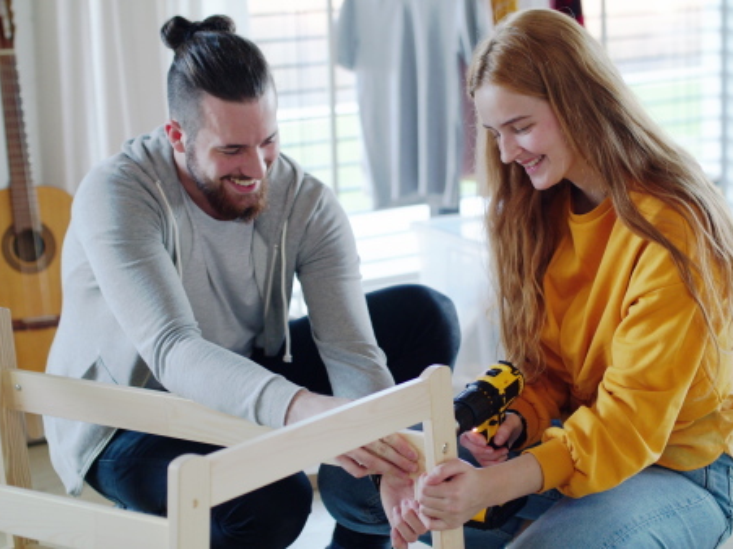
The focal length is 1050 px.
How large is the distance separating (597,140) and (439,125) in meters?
1.40

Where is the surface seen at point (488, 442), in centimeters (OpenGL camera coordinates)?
(15, -21, -133)

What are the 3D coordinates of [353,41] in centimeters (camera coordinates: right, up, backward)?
(-3, 58, -261)

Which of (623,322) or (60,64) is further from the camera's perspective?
(60,64)

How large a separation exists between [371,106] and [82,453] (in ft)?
4.51

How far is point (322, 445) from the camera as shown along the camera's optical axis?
1017mm

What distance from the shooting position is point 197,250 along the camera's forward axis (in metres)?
1.57

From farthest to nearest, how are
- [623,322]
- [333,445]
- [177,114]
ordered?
[177,114] > [623,322] > [333,445]

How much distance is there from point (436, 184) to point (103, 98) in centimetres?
85

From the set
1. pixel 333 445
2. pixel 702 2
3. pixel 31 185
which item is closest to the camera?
pixel 333 445

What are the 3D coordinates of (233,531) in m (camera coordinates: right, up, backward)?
(-0.18, -0.35, -1.42)

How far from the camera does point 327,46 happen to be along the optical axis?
2.66 metres

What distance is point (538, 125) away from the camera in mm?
1290

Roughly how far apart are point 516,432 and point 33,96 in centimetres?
164

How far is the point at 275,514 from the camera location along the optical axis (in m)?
1.41

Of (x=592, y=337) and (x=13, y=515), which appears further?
(x=592, y=337)

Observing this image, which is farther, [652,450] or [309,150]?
[309,150]

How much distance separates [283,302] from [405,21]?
1193 millimetres

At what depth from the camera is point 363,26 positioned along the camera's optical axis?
8.50 ft

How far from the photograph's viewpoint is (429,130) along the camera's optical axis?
265 centimetres

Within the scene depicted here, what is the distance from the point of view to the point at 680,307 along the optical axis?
1.20m

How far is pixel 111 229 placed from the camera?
1.45 m

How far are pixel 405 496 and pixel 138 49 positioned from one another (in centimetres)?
157
